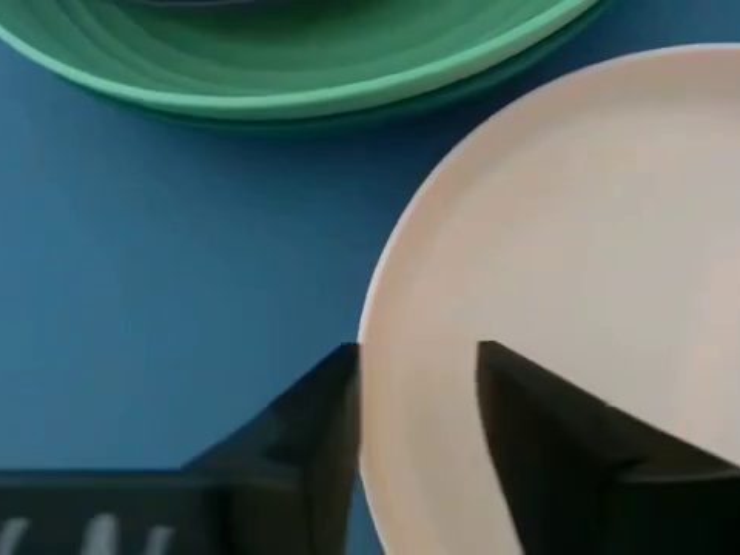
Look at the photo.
3D dist pixel x=588, y=449 to pixel x=457, y=122 = 126 mm
Euclidean pixel x=655, y=77–pixel x=88, y=80 = 152 mm
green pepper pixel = can't see any green pepper
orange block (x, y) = not in this picture
